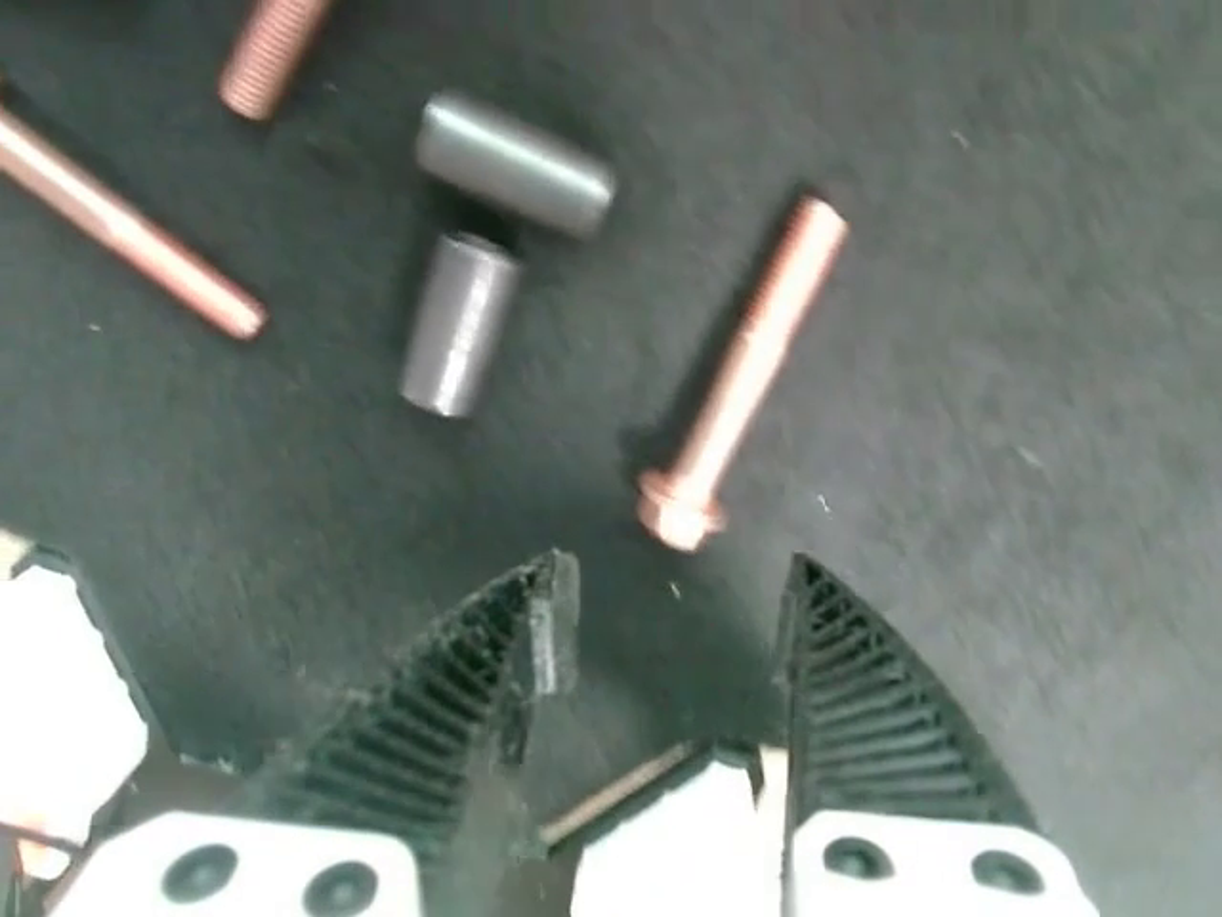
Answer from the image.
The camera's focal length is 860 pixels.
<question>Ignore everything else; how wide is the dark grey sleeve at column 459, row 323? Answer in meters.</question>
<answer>I'd say 0.017 meters.</answer>
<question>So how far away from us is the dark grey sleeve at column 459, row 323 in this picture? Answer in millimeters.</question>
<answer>About 173 millimeters.</answer>
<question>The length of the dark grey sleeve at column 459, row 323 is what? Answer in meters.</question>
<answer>close to 0.036 meters</answer>
